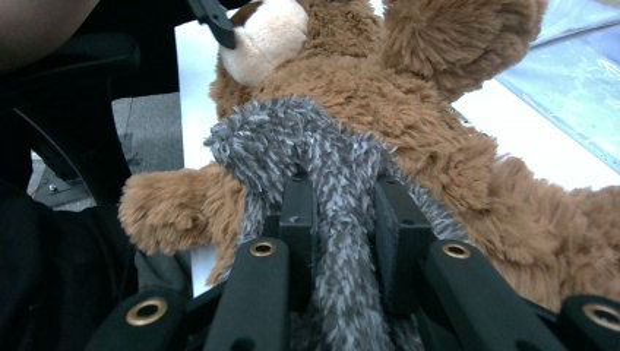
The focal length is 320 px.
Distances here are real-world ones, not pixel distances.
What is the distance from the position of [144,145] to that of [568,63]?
145.6cm

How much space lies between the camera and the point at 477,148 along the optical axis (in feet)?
0.437

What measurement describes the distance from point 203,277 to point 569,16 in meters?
0.472

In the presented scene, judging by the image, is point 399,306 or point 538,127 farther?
point 538,127

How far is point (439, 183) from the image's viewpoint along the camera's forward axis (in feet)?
0.411

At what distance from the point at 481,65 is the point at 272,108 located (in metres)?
0.107

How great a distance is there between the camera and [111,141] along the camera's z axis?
454mm

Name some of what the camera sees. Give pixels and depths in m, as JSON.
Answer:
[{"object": "grey fuzzy cloth", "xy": [293, 138], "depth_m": 0.106}, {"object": "teddy bear", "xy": [439, 88], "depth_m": 0.164}]

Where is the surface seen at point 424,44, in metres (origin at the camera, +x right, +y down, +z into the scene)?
(0.057, -0.065, 0.157)

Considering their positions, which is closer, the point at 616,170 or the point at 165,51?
the point at 616,170

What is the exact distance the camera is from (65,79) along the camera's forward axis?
13.84 inches

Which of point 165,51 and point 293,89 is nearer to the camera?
point 293,89

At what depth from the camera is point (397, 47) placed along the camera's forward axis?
16.3 centimetres

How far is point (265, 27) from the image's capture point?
0.628ft

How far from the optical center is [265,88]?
0.194m

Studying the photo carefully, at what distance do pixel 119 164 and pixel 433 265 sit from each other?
52.1 centimetres

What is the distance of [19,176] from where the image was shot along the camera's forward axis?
1.010m

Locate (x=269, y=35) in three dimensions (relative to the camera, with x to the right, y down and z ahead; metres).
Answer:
(-0.024, -0.085, 0.192)
